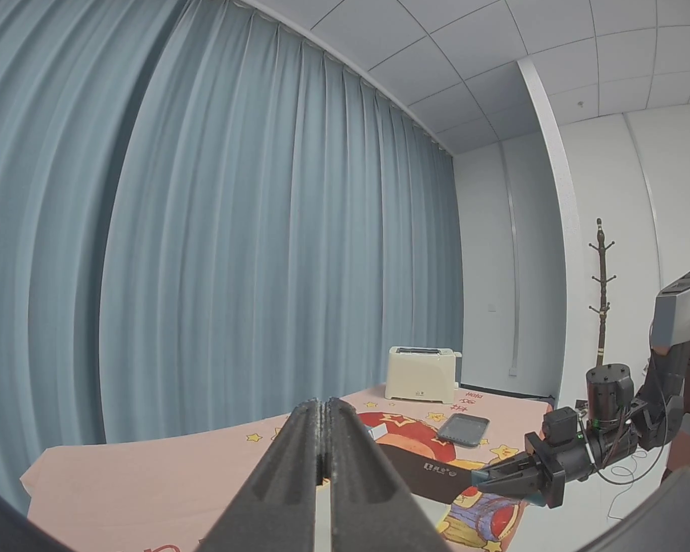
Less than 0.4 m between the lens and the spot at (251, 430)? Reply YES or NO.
NO
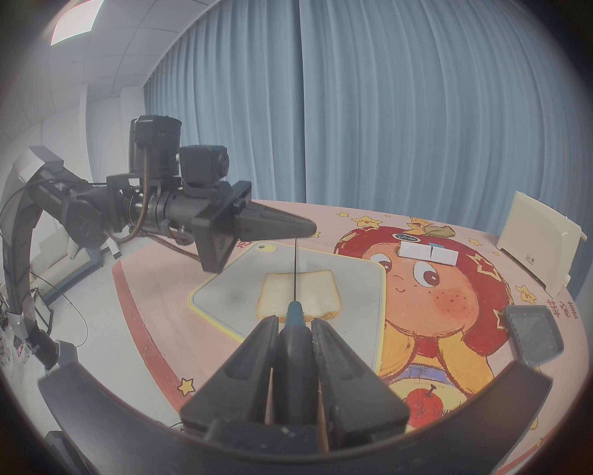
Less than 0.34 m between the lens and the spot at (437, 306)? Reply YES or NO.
YES
